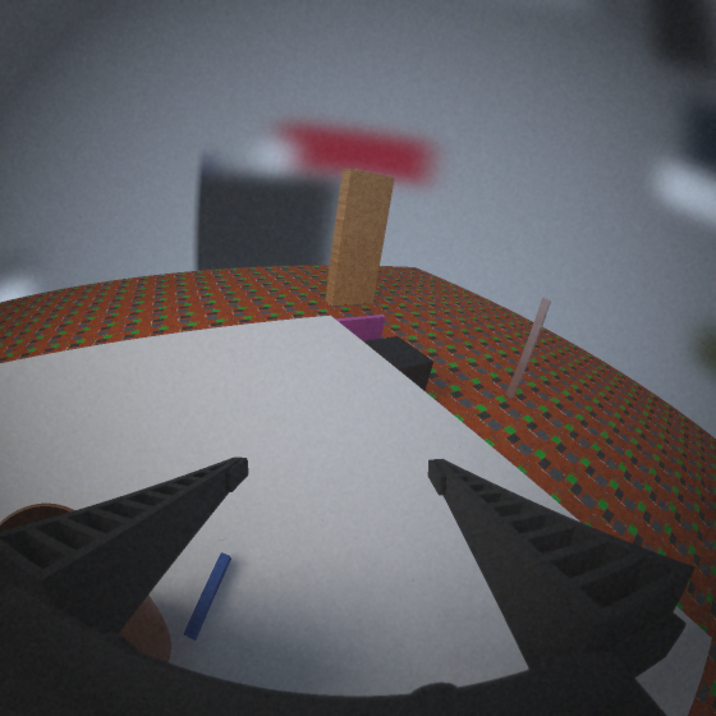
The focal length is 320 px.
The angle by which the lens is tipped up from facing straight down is 62 degrees.
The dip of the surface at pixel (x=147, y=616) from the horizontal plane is 87 degrees.
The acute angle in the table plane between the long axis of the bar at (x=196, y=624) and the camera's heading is 4 degrees.
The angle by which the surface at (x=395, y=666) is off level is 0 degrees.
